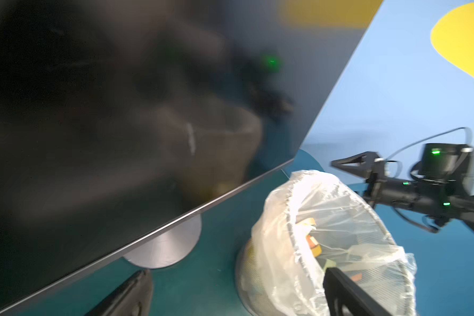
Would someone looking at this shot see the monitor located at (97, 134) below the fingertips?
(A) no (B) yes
(A)
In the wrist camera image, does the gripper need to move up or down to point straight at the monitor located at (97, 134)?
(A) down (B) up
(B)
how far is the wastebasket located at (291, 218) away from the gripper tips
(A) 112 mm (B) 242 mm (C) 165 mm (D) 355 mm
(C)
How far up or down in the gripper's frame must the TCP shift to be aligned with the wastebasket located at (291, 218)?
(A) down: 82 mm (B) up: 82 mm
(A)
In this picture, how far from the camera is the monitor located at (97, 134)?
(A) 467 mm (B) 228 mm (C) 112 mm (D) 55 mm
(C)
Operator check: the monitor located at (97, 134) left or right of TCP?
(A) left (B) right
(A)
